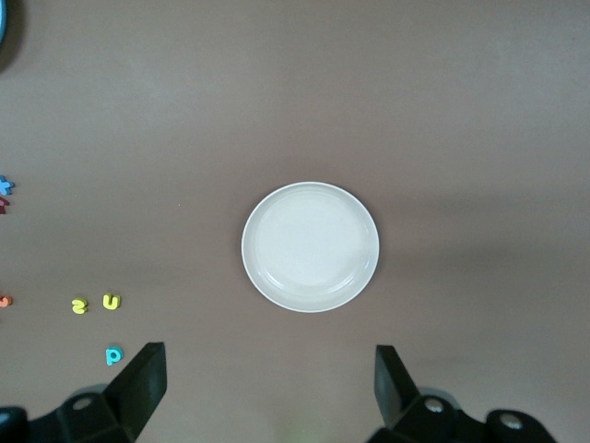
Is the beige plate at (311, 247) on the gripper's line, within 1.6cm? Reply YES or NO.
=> NO
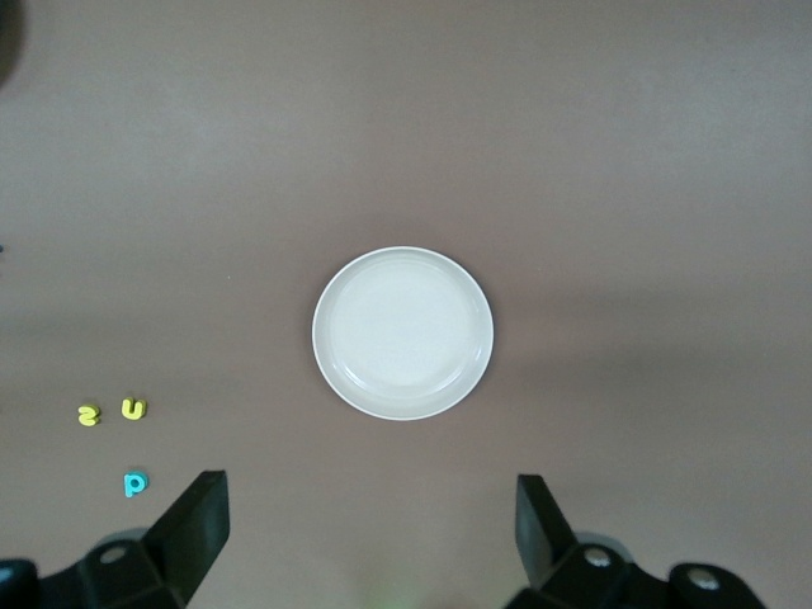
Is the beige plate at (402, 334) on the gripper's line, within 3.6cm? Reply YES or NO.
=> YES
